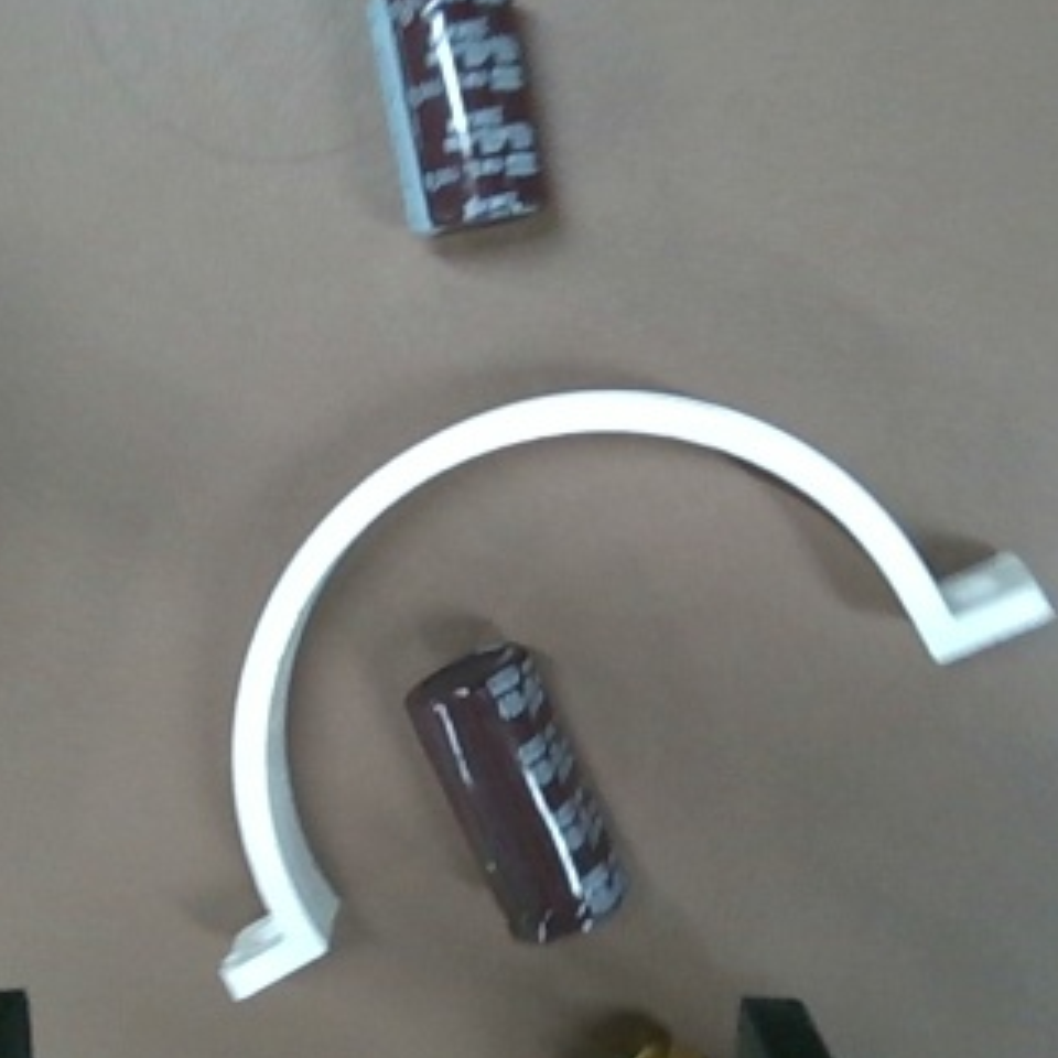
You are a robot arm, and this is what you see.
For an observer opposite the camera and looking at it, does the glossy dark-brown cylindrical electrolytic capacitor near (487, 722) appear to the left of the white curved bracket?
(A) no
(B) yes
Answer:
A
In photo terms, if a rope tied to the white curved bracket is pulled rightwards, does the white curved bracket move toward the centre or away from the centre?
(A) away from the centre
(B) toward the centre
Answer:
A
